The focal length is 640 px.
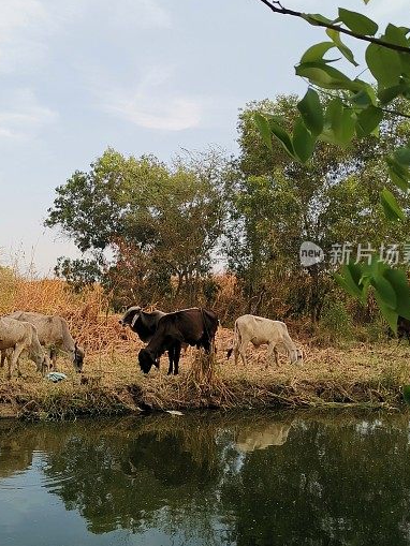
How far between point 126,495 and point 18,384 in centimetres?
263

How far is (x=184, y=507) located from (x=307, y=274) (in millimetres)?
8955

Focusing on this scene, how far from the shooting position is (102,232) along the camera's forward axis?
15.0 metres

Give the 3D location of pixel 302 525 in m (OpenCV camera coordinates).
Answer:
(0.60, 1.57, 4.10)

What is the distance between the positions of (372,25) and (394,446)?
590 centimetres

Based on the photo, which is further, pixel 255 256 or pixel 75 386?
pixel 255 256

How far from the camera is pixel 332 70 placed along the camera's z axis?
561 mm

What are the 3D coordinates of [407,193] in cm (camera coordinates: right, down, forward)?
(26, -10, 83)

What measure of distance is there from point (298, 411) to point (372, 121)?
689 cm

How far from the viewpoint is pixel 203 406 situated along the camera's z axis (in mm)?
7160

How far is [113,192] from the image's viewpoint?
15.2 metres

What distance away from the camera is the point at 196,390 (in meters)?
7.23

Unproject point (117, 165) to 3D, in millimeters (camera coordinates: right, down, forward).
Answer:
(-2141, -2624, 15500)

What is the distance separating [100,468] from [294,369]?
4031mm

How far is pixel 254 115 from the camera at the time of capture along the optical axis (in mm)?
658

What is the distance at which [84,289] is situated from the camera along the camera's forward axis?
1368 centimetres

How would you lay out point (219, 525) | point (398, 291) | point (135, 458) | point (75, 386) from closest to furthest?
point (398, 291)
point (219, 525)
point (135, 458)
point (75, 386)

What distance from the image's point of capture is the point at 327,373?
8.10 meters

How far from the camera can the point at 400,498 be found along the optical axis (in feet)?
15.1

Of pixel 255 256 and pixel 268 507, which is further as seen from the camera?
pixel 255 256

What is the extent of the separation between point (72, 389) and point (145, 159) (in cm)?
1044

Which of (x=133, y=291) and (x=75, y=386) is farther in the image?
(x=133, y=291)

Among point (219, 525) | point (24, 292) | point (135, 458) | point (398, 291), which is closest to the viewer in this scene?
point (398, 291)
